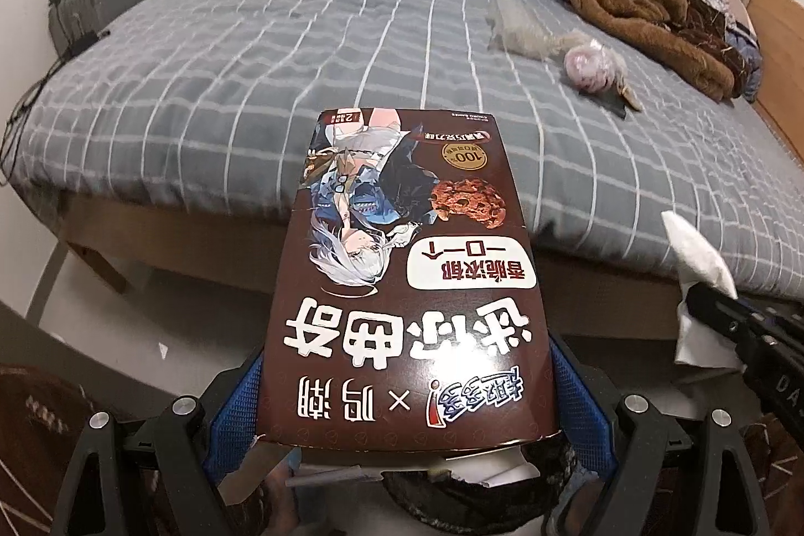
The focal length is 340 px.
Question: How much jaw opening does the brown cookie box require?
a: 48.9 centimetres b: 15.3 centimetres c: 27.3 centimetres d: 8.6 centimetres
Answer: d

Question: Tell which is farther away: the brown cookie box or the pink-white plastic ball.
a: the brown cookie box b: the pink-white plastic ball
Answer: b

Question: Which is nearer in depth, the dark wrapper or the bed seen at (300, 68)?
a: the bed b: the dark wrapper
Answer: a

